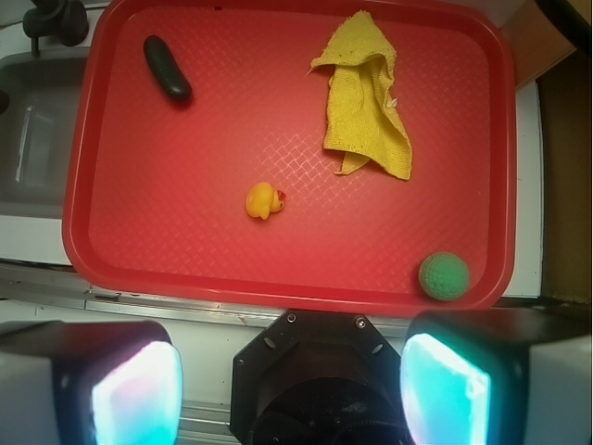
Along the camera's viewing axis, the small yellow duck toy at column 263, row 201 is 26.8 cm out.
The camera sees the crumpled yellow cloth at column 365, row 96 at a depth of 28.2 cm.
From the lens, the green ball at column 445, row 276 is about 25.4 cm away.
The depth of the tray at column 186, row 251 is 28.2 cm.
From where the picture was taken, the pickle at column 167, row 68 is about 27.2 cm away.
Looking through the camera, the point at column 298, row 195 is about 28.4 cm away.
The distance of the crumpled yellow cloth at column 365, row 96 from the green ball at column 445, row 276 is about 17.7 cm.
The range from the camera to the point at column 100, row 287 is 28.2 cm.
